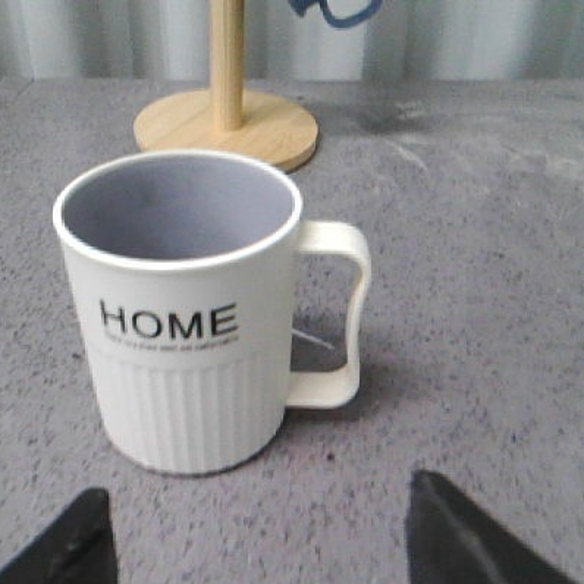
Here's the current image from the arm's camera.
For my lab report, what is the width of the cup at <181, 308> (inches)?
~4.0 inches.
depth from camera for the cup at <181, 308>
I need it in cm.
~22.3 centimetres.
